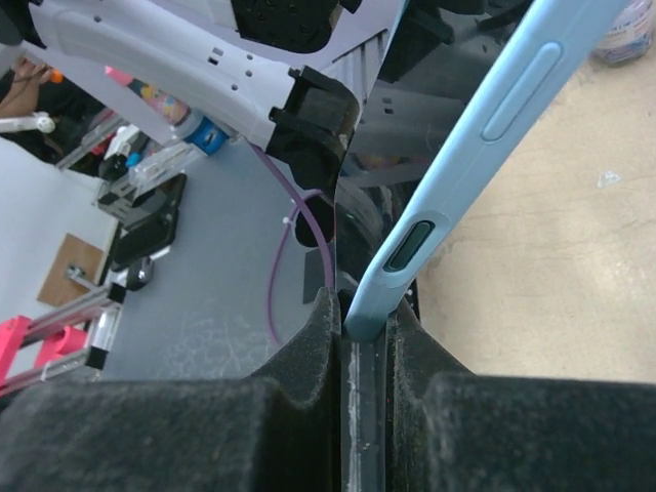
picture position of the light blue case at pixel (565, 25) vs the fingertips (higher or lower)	higher
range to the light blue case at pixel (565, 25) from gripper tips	10.4 cm
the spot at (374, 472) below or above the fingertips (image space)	below
